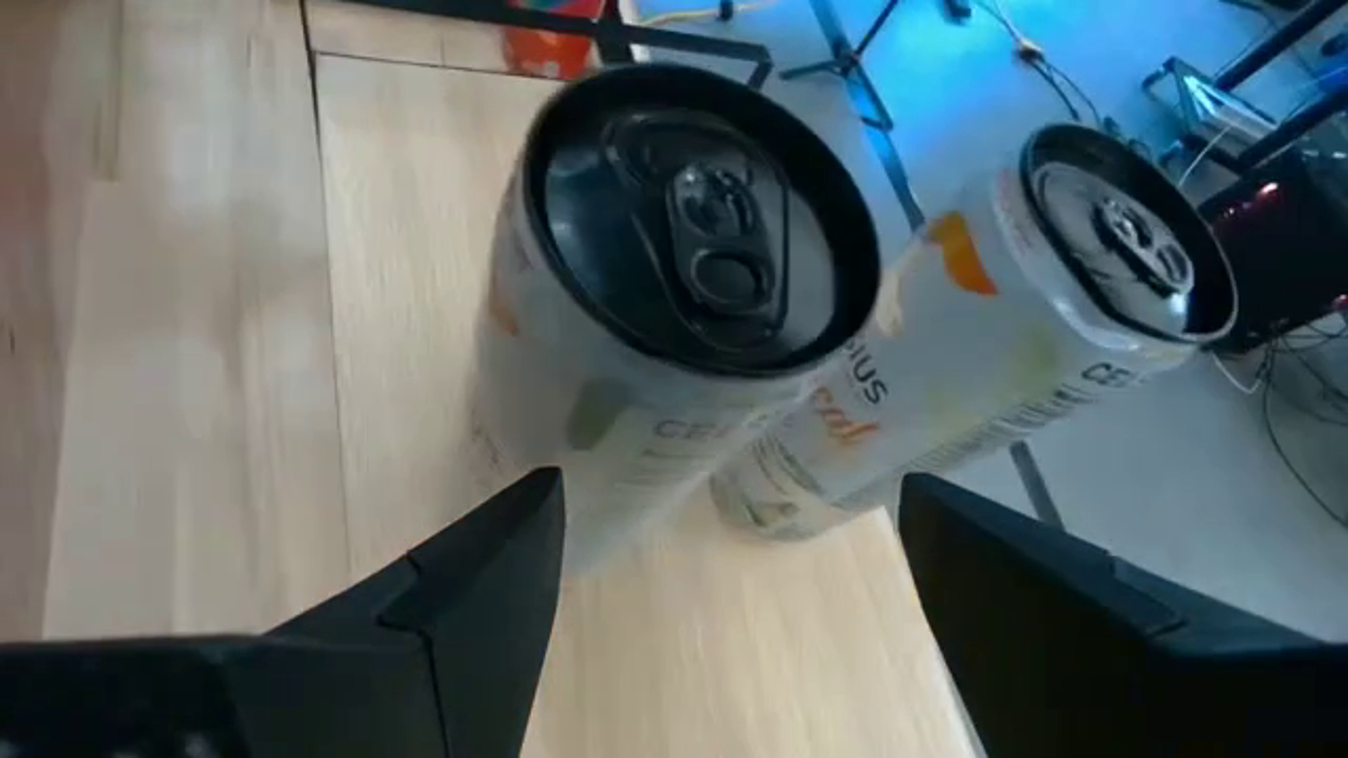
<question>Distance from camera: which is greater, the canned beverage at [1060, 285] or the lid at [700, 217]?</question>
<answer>Farther: the canned beverage</answer>
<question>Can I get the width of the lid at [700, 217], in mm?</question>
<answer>53mm</answer>
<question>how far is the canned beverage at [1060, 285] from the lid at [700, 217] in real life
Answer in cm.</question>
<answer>Roughly 7.5cm.</answer>
